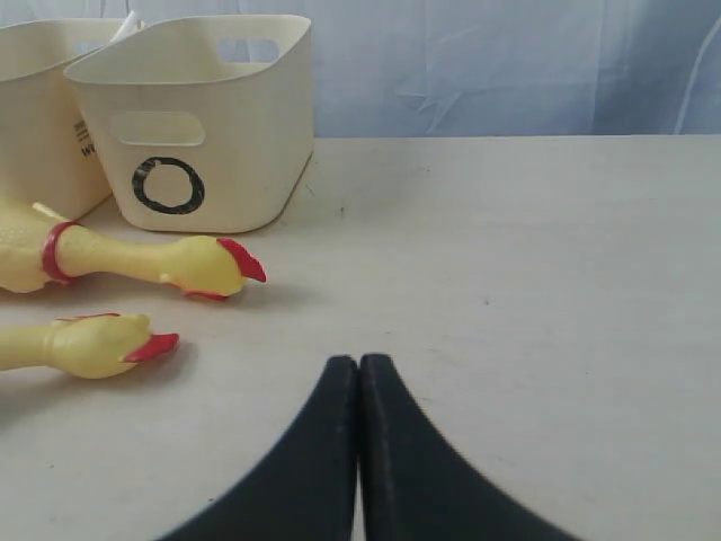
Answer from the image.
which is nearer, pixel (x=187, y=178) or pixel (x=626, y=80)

pixel (x=187, y=178)

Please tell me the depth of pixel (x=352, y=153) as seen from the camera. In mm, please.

649

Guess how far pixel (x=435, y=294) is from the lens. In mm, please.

423

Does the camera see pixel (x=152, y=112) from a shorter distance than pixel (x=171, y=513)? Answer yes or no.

No.

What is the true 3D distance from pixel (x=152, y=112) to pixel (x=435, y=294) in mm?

254

